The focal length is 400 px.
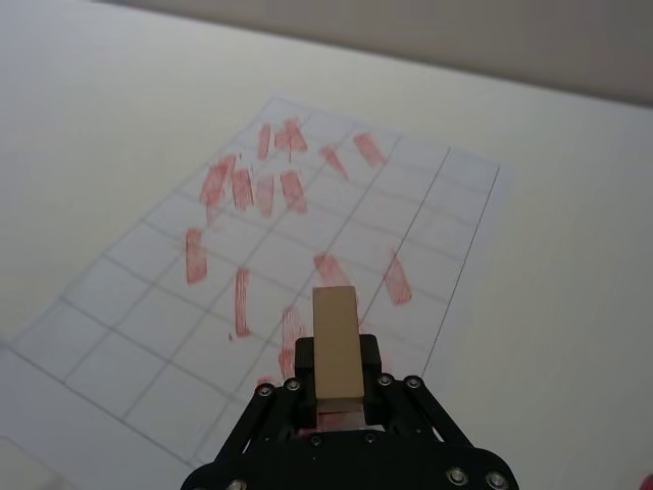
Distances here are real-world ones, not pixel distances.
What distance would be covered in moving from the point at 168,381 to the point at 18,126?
27.0 cm

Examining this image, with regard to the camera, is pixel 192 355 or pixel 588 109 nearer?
pixel 192 355

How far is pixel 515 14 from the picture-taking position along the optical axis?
33.6 centimetres

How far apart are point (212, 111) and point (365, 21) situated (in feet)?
0.574

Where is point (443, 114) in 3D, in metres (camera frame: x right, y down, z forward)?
(0.099, -0.109, 0.335)

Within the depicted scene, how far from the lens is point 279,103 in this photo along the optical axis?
34.2 cm

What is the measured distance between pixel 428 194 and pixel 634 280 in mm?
135

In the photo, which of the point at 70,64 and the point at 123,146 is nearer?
the point at 123,146

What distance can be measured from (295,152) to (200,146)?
0.074 metres

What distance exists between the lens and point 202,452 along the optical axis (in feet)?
0.591

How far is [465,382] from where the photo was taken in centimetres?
20.2

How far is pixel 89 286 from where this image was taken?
9.17 inches

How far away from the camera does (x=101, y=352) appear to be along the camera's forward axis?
0.682ft

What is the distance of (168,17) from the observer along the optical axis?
17.40 inches

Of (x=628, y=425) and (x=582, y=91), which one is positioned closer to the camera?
(x=628, y=425)

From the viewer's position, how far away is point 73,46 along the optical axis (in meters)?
0.403

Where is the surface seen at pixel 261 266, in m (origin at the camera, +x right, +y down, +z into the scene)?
(-0.038, 0.013, 0.242)
